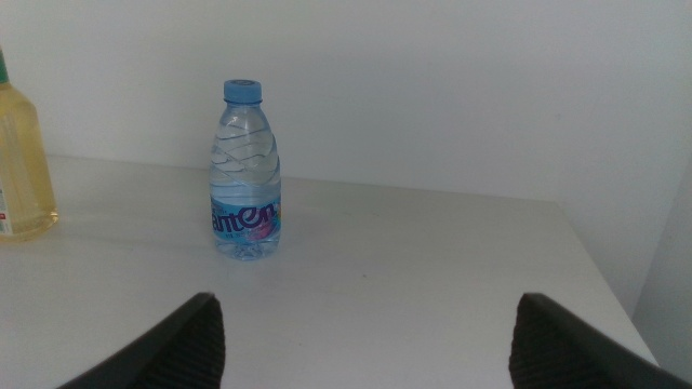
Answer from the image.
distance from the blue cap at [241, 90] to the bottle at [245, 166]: 7 centimetres
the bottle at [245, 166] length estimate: 17 centimetres
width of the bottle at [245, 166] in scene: 6 centimetres
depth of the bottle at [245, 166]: 44 centimetres
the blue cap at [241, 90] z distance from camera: 43 centimetres
